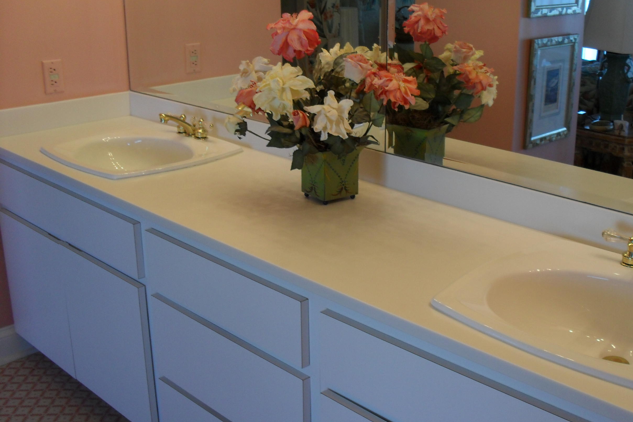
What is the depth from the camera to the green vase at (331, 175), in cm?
197.5
